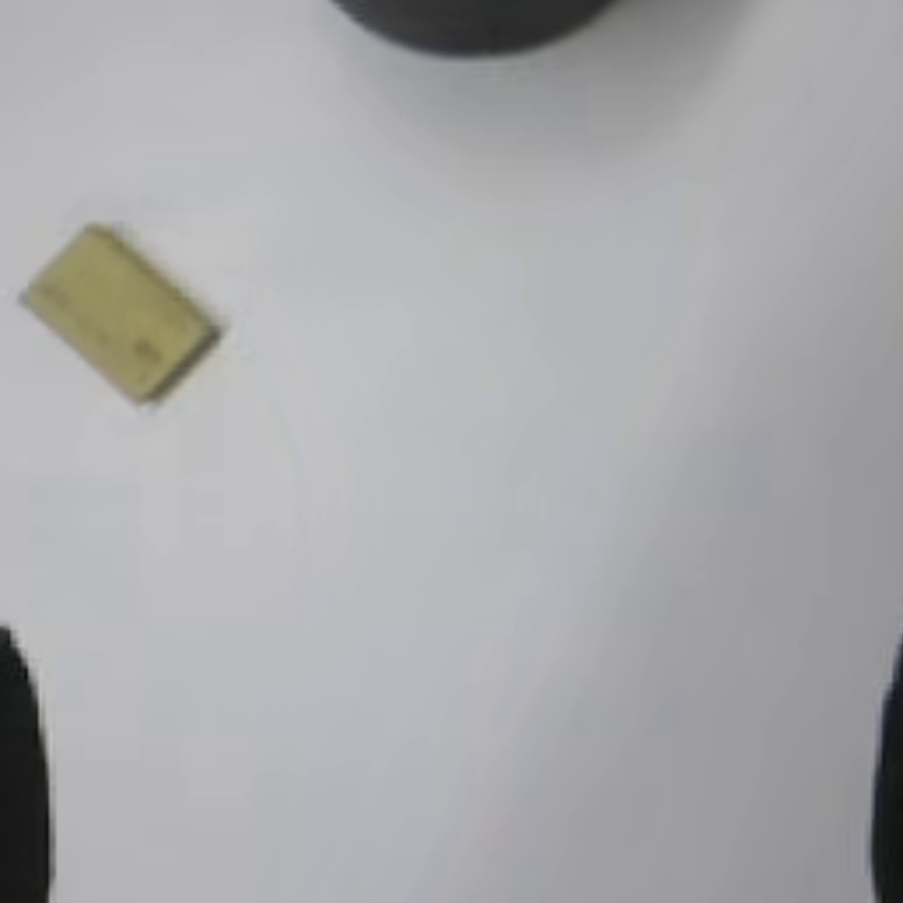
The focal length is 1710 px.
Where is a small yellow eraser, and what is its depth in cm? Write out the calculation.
Pixel: (138, 330)
Edges: (56, 256), (184, 370)
Apparent size = √((184 - 56)² + (370 - 256)²) = 171 px
Physical size ≈ 3.3 cm
Depth = focal length · physical size / apparent size = 1710 · 3.3 / 171 = 33.0 cm
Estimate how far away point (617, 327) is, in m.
0.337
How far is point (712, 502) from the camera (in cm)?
33.8
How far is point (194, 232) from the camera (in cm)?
33.9
